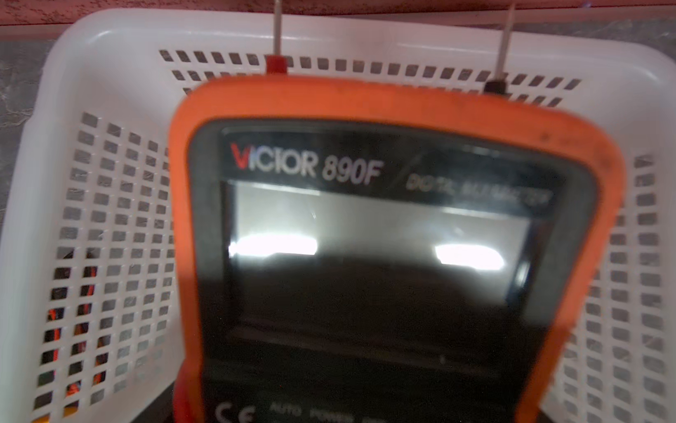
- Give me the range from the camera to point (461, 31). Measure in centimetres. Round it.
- The distance between the lens and point (461, 31) is 15 cm.
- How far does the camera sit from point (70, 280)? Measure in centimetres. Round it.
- The image puts point (70, 280) at a depth of 16 cm.
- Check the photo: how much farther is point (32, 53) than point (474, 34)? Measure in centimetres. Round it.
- Behind point (474, 34), at a greater camera distance, sits point (32, 53), by 12 cm.
